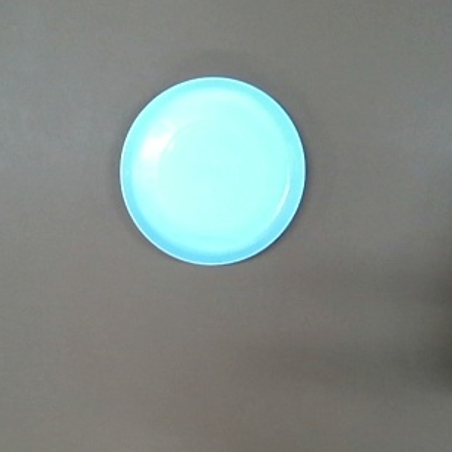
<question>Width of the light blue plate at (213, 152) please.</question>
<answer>Close to 18.5 centimetres.</answer>
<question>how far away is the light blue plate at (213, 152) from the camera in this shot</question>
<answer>The camera is 58.0 centimetres from the light blue plate at (213, 152).</answer>
